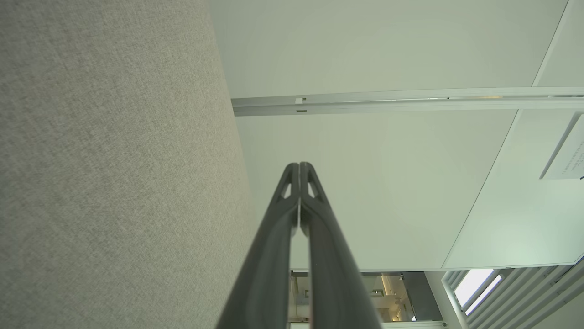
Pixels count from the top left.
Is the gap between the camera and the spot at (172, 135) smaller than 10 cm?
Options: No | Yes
No
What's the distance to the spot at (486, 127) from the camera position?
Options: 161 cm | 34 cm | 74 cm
74 cm
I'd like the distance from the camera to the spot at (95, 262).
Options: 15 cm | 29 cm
15 cm
